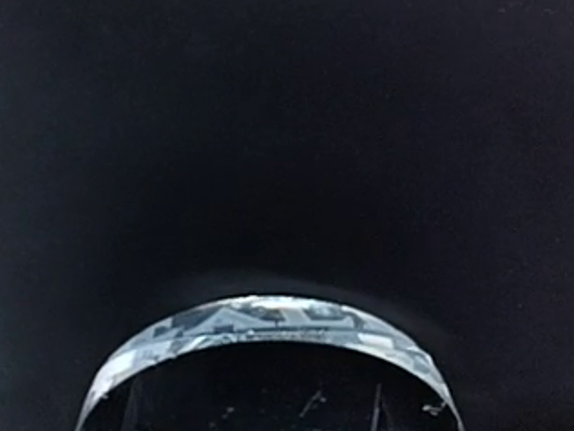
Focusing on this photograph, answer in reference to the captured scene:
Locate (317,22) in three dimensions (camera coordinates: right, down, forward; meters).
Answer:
(0.003, -0.021, 0.066)

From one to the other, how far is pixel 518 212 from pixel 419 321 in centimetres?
2.0

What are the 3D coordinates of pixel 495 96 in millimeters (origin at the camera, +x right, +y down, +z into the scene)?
(25, -14, 70)

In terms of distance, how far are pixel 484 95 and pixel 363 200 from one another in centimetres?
1.9

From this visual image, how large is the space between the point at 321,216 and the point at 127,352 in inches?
1.25

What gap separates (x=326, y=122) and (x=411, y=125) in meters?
0.010

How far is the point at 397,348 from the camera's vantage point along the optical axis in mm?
80

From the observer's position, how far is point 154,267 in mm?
77

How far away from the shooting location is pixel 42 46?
65mm

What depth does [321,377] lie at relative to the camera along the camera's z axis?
3.09 inches

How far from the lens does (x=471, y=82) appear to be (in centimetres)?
6.9

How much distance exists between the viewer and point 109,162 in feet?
0.232

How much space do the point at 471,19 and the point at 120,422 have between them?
68 millimetres

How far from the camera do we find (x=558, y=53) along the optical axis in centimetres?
6.8

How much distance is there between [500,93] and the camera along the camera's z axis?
2.76 inches

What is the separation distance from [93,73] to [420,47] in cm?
3.7

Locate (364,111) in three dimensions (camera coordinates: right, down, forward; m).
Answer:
(0.009, -0.012, 0.070)

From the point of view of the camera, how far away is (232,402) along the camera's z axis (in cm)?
7.9
